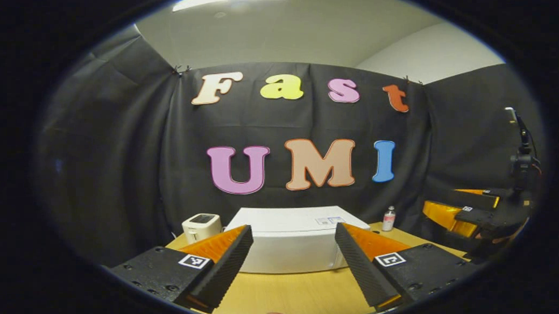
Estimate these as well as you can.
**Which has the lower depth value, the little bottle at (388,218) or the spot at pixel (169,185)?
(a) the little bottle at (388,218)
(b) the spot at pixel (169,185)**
(a)

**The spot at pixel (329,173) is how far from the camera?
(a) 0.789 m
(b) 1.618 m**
(a)

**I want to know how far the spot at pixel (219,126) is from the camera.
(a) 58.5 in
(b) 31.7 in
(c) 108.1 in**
(b)

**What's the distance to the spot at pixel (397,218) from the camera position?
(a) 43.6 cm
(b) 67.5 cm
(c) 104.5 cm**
(b)

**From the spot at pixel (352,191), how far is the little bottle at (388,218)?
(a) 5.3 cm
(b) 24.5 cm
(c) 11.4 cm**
(b)

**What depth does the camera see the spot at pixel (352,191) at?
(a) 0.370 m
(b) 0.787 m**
(b)

